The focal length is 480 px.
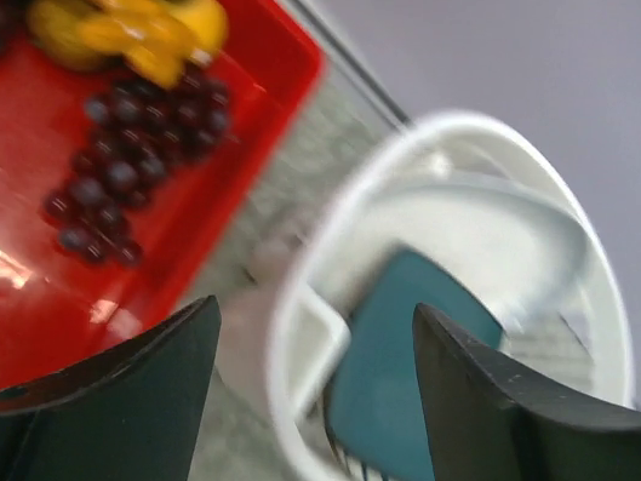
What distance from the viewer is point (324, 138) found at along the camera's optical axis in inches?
18.98

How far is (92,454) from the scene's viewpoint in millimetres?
73

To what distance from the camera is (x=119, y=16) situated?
0.952 feet

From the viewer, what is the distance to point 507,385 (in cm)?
8.1

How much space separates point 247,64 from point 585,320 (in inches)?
16.91

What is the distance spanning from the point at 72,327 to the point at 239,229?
0.496ft

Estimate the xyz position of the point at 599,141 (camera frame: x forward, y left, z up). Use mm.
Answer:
(410, -246, 88)

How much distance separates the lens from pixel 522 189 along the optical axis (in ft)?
1.226

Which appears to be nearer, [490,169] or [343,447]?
[343,447]

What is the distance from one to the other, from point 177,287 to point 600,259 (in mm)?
397

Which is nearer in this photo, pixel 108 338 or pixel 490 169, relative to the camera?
pixel 108 338

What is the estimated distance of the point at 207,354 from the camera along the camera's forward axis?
13.8cm

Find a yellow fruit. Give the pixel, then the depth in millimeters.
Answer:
(130,28), 287 millimeters

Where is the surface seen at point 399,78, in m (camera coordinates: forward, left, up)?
(0.482, -0.080, 0.164)

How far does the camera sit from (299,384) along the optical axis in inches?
12.82

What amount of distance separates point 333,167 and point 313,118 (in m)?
0.053

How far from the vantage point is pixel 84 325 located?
1.117 ft

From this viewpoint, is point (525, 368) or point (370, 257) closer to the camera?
point (525, 368)
